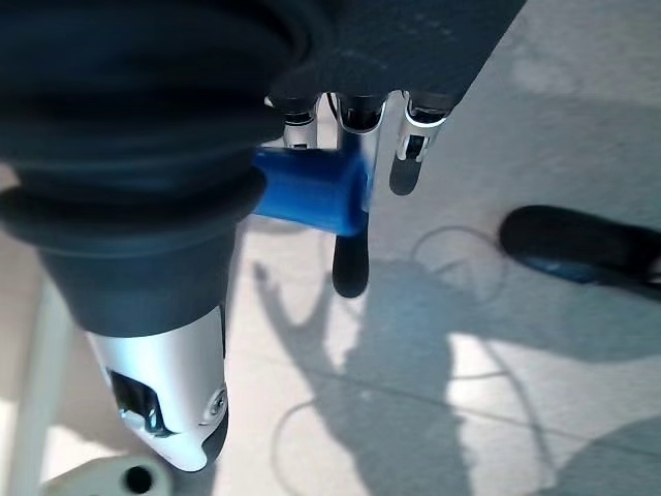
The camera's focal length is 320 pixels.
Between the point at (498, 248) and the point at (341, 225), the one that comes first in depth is the point at (341, 225).
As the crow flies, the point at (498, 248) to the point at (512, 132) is 13.6 cm.
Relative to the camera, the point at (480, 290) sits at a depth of 39.3 cm.
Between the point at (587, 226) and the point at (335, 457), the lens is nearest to the point at (587, 226).
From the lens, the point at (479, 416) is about 39.9 cm away.
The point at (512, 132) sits 38.3 cm from the camera.
